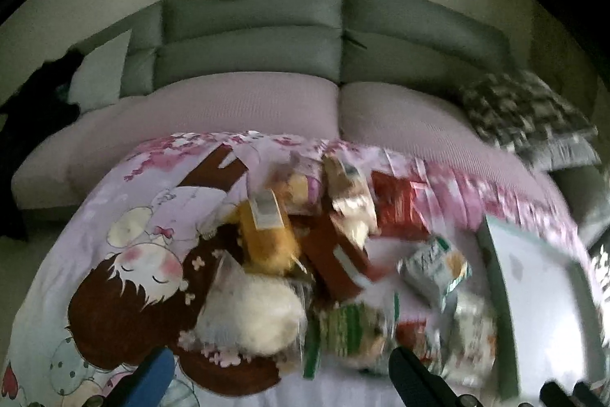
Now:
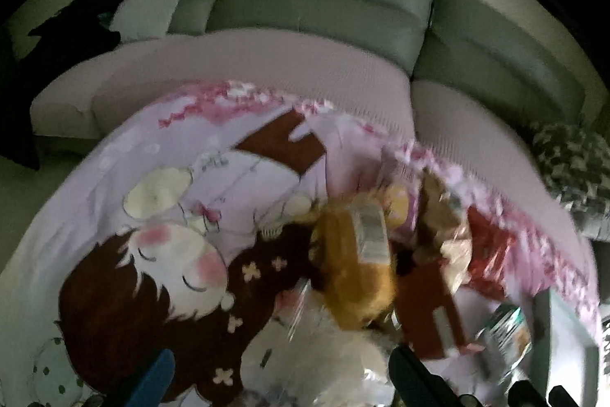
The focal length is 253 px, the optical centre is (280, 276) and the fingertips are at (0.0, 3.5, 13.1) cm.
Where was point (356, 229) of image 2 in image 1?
[252, 209]
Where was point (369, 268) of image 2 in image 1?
[266, 232]
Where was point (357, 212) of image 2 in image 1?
[254, 198]
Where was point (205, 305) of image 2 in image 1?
[169, 291]
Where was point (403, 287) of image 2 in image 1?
[306, 243]
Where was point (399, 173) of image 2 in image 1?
[300, 165]
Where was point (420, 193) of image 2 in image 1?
[322, 175]
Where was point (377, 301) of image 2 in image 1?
[281, 255]
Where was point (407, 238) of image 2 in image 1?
[313, 210]
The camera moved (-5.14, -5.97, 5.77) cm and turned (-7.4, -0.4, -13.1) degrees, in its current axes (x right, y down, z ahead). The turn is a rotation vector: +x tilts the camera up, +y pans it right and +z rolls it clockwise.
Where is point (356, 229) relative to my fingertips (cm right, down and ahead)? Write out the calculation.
In image 1: (252, 209)
Lens distortion: small
Without the rotation = (252, 209) rotated by (7.4, 0.4, 13.1) degrees = (273, 168)
Parallax in x = 273 − 356 = -83 px
Pixels from centre = 273 − 280 = -7 px
Depth = (focal length × move right − pixels from centre × move ahead) ÷ parallax = (253 × (-5.14) − (-7) × 5.77) ÷ (-83) = (-1300.42 − (-40.39)) ÷ (-83) = -1260.03 ÷ (-83) = 15.2 cm
Right of the camera ≈ 4.7 cm
Down from the camera ≈ -2.9 cm
Offset = (right, down, depth) − fingertips = (4.7, -2.9, 15.2) − (0.0, 3.5, 13.1) = (4.7, -6.4, 2.1) cm
Would the fingertips close on that exact spot? no
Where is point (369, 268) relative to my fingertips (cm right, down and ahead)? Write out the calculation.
In image 1: (266, 232)
Lens distortion: small
Without the rotation = (266, 232) rotated by (7.4, 0.4, 13.1) degrees = (282, 196)
Parallax in x = 282 − 369 = -87 px
Pixels from centre = 282 − 280 = 2 px
Depth = (focal length × move right − pixels from centre × move ahead) ÷ parallax = (253 × (-5.14) − 2 × 5.77) ÷ (-87) = (-1300.42 − 11.54) ÷ (-87) = -1311.96 ÷ (-87) = 15.1 cm
Right of the camera ≈ 5.6 cm
Down from the camera ≈ -0.5 cm
Offset = (right, down, depth) − fingertips = (5.6, -0.5, 15.1) − (0.0, 3.5, 13.1) = (5.6, -4.0, 2.0) cm
Would the fingertips close on that exact spot? no
